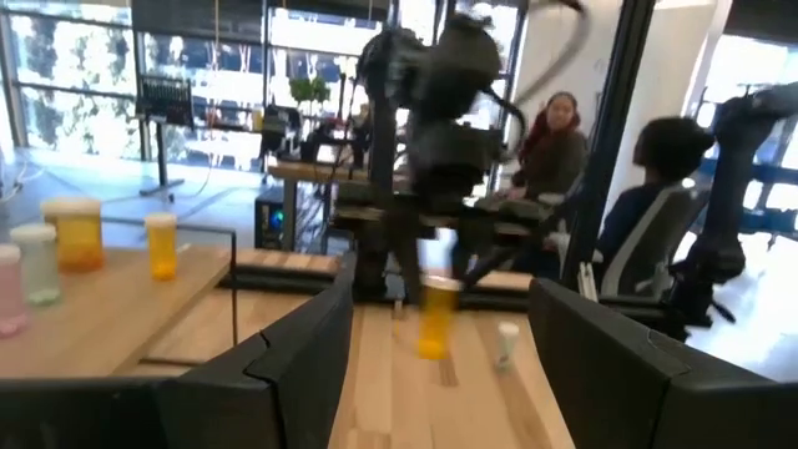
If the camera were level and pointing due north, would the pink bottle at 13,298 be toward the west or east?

west

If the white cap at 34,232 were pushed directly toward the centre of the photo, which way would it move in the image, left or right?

right

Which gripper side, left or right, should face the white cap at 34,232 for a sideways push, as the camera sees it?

left

